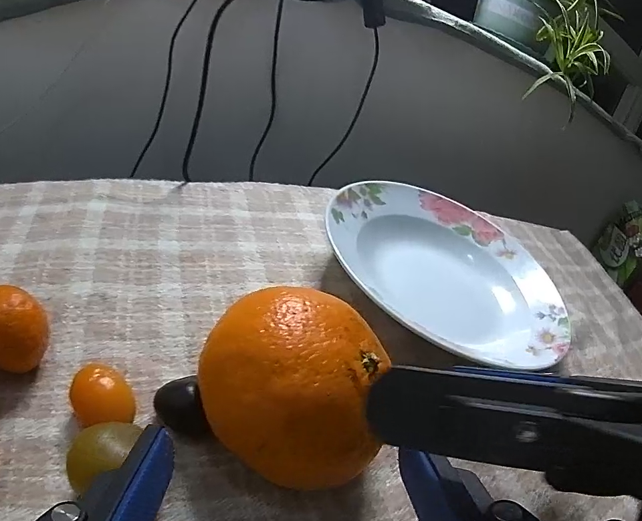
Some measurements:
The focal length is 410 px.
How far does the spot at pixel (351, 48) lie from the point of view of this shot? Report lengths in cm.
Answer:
I'd say 40.4 cm.
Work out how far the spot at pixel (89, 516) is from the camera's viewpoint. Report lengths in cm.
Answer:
The depth is 6.3 cm.
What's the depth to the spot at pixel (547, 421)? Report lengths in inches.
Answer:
Somewhere near 2.5 in.
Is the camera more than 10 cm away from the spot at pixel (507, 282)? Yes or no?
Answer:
Yes
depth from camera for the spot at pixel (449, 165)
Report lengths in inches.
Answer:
The camera is 21.4 in from the spot at pixel (449, 165).
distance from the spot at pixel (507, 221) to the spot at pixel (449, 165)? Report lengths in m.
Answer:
Around 0.138 m, point to point.
